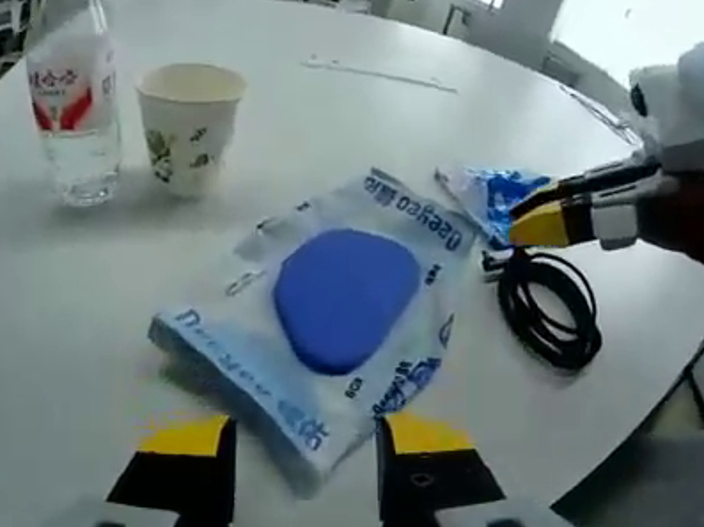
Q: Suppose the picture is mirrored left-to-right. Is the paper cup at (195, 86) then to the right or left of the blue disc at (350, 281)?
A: right
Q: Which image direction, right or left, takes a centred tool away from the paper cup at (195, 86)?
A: right
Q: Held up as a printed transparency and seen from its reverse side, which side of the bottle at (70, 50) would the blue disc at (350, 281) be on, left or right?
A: left
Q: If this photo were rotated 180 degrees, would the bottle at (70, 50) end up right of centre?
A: yes
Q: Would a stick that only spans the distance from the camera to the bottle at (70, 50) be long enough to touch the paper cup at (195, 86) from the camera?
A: no
